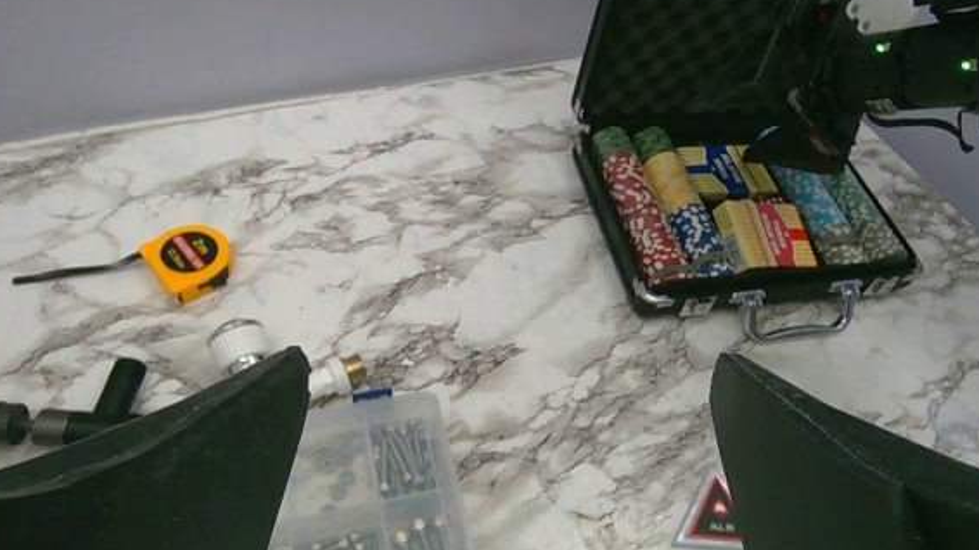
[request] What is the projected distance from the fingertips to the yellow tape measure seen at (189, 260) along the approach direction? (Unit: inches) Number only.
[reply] 10.1
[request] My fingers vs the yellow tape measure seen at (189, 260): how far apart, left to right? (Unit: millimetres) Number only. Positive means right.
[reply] -253
